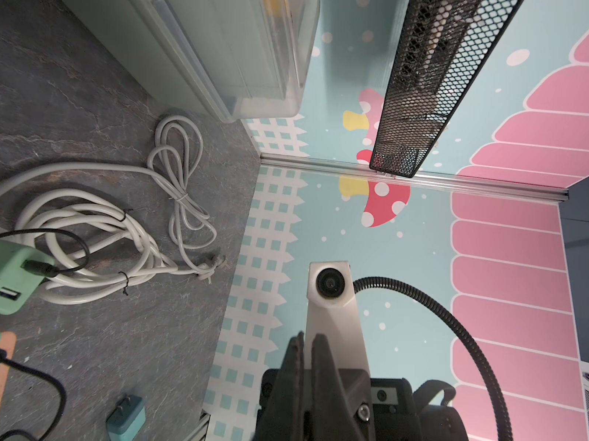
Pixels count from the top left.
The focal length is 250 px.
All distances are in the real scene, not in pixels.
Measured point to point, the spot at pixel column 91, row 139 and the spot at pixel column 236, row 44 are 19.1 cm apart.
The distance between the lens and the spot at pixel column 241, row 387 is 70.5 cm.
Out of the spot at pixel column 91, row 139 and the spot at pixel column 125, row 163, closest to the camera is the spot at pixel column 91, row 139.
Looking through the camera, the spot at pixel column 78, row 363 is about 31.1 cm away.
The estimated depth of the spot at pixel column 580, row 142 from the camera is 53.1 cm.
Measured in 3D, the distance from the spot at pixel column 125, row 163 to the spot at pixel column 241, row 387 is 63.2 cm.
